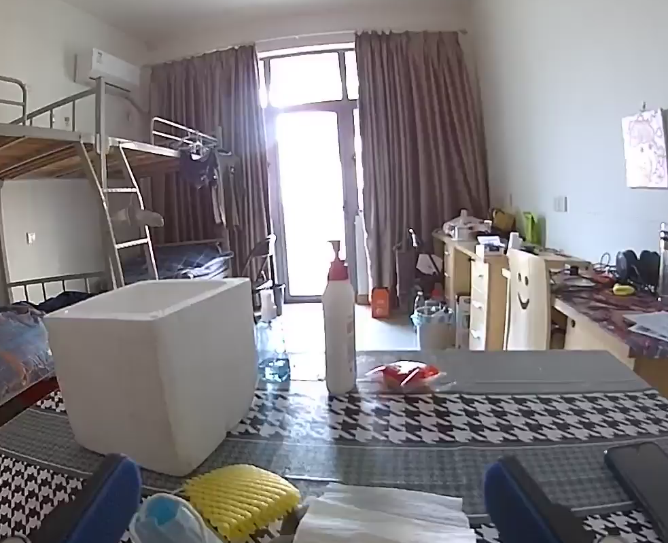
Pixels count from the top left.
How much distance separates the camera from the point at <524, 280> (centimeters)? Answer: 124.5 centimeters
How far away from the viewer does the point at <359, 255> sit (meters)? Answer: 4.110 meters
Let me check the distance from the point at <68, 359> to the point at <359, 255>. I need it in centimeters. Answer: 379.5 centimeters
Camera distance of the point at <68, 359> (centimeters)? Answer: 35.7 centimeters
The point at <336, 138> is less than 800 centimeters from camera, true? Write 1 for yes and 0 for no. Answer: 1
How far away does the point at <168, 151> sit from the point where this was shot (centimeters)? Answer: 276.1 centimeters
